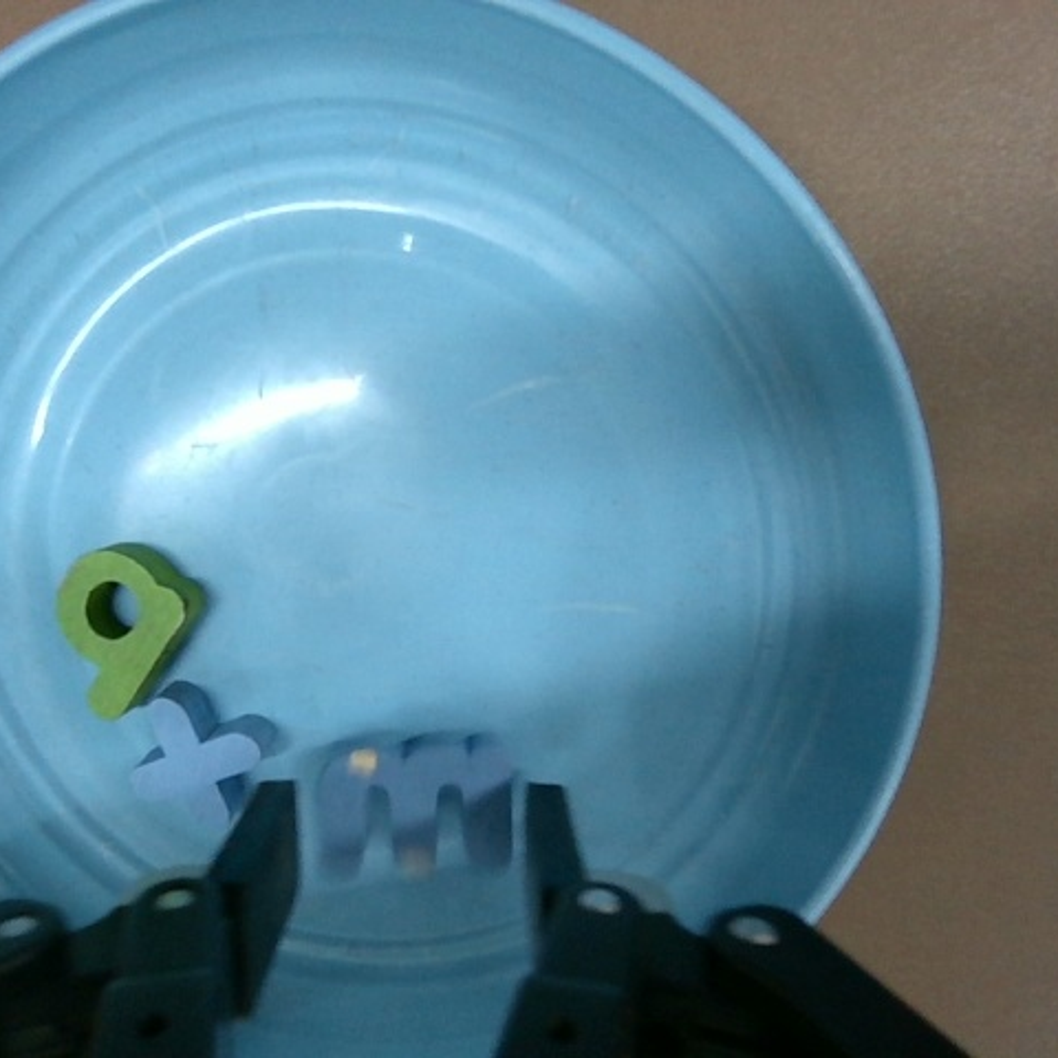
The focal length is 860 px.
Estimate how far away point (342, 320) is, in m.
0.15
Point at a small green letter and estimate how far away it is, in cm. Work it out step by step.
Pixel: (128, 651)
Edges: (62, 583), (166, 661)
Size in the image = sqrt((166 - 62)^2 + (661 - 583)^2) = 130 px
True size: about 2.5 cm
Depth = focal length * true size / size in the image = 860 * 2.5 / 130 = 16.5 cm
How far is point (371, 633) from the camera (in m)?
0.17
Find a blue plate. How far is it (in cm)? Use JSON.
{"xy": [422, 318], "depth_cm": 15.4}
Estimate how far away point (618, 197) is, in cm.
14.0
